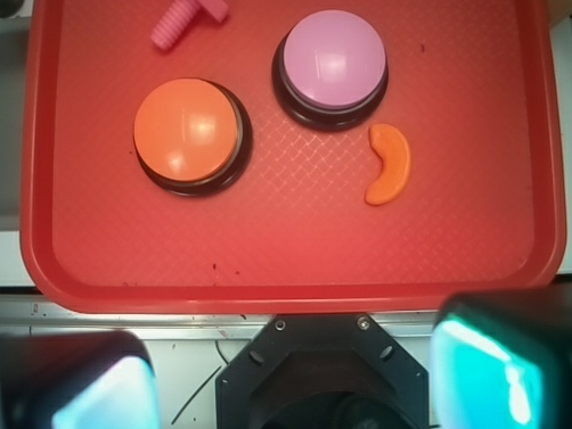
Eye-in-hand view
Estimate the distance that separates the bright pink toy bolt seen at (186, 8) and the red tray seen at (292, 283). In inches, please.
8.7 in.

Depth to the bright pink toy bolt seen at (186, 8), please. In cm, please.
27.7 cm.

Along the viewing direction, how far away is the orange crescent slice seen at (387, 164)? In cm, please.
27.9 cm.

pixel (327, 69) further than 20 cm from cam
Yep.

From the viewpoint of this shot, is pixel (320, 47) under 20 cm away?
Nope.

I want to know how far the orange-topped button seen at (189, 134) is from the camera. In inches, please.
10.0 in.

